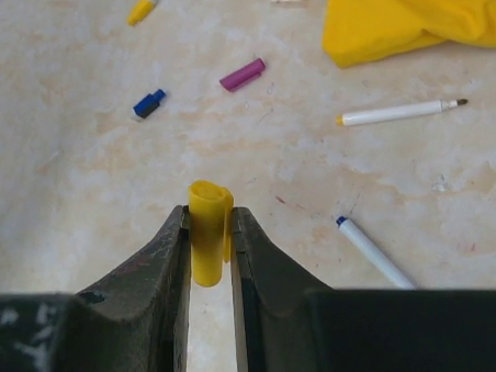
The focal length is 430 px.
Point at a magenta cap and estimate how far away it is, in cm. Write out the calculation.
Pixel: (234, 81)
Endpoints: (224, 87), (265, 63)
Size in pixels = sqrt((265 - 224)^2 + (87 - 63)^2) = 48 px
Physical size ≈ 4.1 cm
Depth = focal length * physical size / size in pixels = 430 * 4.1 / 48 = 36.7 cm
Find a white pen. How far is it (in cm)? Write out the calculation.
Pixel: (425, 109)
Endpoints: (337, 121), (466, 103)
Size in pixels = sqrt((466 - 337)^2 + (121 - 103)^2) = 130 px
Physical size ≈ 8.6 cm
Depth = focal length * physical size / size in pixels = 430 * 8.6 / 130 = 28.4 cm
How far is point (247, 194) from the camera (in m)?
0.351
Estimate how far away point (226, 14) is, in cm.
41.6
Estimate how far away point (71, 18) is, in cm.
53.9
